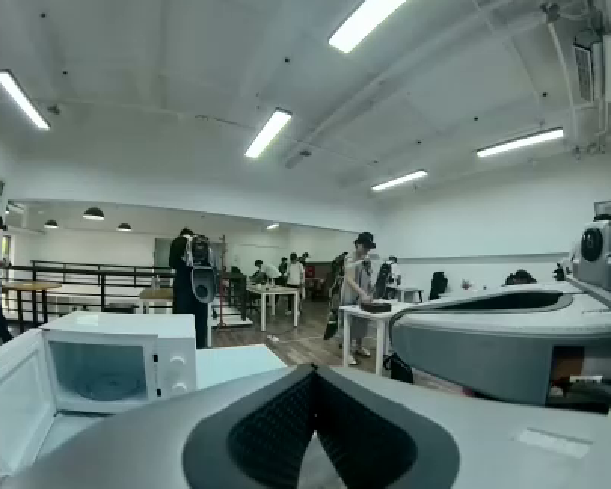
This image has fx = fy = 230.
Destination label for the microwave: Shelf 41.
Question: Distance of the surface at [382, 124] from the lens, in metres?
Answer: Approx. 3.33 meters

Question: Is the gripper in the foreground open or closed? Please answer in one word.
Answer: Closed

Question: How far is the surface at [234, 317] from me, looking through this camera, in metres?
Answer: Approx. 4.46 meters

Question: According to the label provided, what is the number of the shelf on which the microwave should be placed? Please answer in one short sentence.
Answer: The microwave should be placed on shelf 41.

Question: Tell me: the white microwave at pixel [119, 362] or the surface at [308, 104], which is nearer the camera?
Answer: The white microwave at pixel [119, 362]

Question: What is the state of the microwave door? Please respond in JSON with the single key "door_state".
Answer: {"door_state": "open"}

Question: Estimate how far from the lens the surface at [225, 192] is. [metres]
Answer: Approx. 4.29 meters

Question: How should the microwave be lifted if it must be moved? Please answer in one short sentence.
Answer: It should be unplugged and lifted from beneath with firm support on both sides.

